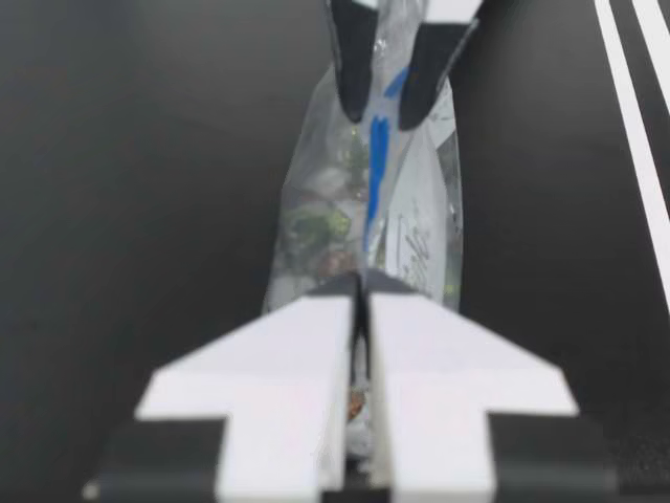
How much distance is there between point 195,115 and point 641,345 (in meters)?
0.239

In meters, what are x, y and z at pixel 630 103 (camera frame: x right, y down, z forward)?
(0.160, -0.084, 0.388)

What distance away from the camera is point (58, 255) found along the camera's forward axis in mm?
288

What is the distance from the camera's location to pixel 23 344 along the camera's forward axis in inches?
10.34

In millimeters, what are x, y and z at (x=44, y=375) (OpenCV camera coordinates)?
(-119, 49, 256)

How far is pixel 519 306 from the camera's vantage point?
0.296 metres

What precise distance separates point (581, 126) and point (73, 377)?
0.287 m

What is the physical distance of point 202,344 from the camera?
26.7 cm

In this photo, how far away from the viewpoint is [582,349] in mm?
284

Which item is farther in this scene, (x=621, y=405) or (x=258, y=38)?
(x=258, y=38)

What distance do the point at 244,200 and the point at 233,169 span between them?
0.066 feet

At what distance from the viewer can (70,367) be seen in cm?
25.8

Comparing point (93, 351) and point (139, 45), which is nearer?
point (93, 351)

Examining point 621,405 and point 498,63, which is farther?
point 498,63

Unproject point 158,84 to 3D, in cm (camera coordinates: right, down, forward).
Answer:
(-10.4, -8.7, 35.3)

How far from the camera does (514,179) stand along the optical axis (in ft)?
1.130

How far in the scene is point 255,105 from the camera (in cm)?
34.9

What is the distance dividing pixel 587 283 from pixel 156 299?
0.628 ft

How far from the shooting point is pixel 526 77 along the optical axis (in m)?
0.398

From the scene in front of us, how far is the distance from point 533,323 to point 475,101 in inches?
5.84

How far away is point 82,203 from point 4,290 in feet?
0.169
